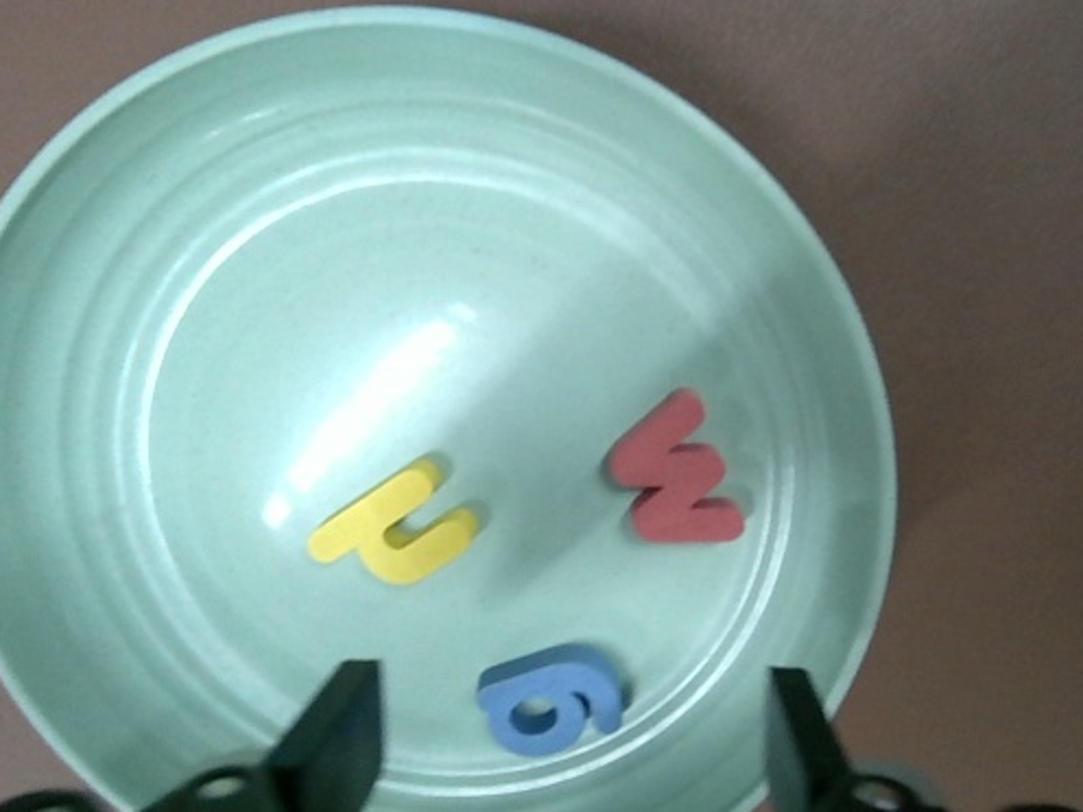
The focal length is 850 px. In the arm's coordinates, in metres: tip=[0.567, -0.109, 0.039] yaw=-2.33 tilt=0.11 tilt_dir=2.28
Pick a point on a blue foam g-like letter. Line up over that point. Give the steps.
Blue foam g-like letter: at (555, 699)
Spot straight below the gripper: (588, 626)
Error right in the picture ≈ -0.008 m
Error up in the picture ≈ -0.016 m
Picture right, in the arm's axes = (cos(yaw), sin(yaw)) = (cos(-2.33), sin(-2.33)) = (-0.688, -0.725)
Picture up, in the arm's axes = (-sin(yaw), cos(yaw)) = (0.725, -0.688)
Move = error right × picture right + error up × picture up = -0.008 × (-0.688, -0.725) + (-0.016) × (0.725, -0.688) = (-0.006, 0.017) m
Target = tip + move = (0.567, -0.109) + (-0.006, 0.017) = (0.561, -0.092) m
Distance to move = √((-0.006)² + 0.017²) = 0.018 m
Lined up already (within 0.02 m)? 0.018 < 0.02, so yes
